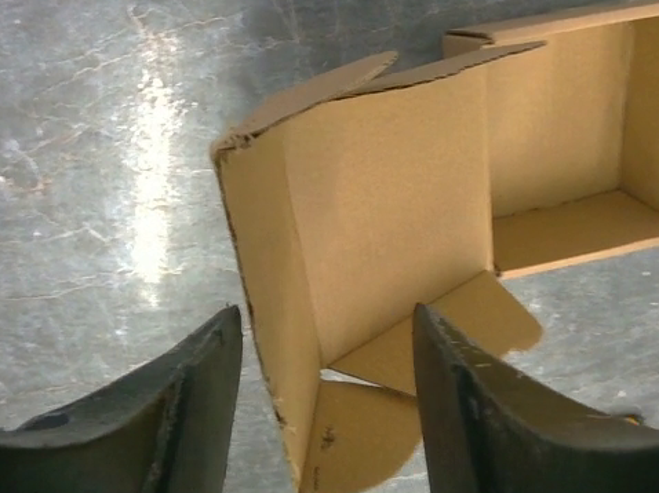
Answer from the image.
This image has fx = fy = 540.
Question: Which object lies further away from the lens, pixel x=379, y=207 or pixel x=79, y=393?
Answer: pixel x=79, y=393

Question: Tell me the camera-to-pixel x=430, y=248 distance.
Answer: 0.224 m

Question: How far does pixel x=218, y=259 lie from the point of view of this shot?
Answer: 0.298 m

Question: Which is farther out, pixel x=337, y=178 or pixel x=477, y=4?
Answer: pixel x=477, y=4

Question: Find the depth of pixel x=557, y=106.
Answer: 0.289 m

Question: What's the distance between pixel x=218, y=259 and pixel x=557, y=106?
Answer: 0.202 m

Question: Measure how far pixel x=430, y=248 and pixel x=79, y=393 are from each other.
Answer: 0.228 m

